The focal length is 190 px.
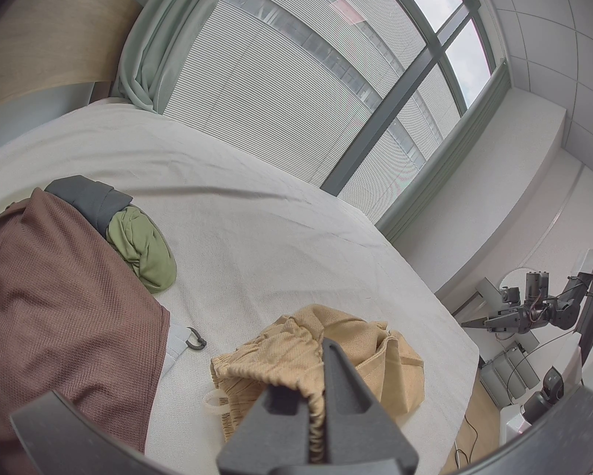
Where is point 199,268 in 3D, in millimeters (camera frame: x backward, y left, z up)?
(-295, 160, -50)

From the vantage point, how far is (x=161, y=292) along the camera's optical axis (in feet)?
0.744

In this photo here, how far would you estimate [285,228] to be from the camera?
0.567 metres

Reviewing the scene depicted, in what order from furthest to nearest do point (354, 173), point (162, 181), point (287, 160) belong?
point (354, 173) > point (287, 160) > point (162, 181)

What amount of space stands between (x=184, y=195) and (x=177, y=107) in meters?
0.853

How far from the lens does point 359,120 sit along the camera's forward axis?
129.0cm

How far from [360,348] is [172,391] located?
199 millimetres

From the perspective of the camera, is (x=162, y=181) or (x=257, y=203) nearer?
(x=162, y=181)

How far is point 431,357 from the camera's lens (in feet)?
1.398

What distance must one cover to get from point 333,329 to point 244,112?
1251 millimetres

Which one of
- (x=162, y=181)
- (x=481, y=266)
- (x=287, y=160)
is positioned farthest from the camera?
(x=481, y=266)

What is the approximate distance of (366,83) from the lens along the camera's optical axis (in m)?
1.094

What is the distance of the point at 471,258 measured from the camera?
56.78 inches

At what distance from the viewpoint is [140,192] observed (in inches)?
12.72

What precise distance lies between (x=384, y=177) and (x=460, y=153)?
3.241 ft

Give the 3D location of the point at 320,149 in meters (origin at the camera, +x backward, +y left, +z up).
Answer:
(-1.353, -0.173, 0.661)

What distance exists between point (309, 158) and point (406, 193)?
42.54 inches

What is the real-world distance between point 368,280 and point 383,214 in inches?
57.97

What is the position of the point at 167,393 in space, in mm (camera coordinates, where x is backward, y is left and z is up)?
(-138, 136, -157)

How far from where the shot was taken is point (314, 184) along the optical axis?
153.4cm

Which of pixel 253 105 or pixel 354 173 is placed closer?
pixel 253 105

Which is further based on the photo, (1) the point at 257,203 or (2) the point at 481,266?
(2) the point at 481,266

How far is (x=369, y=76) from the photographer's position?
1.064 m
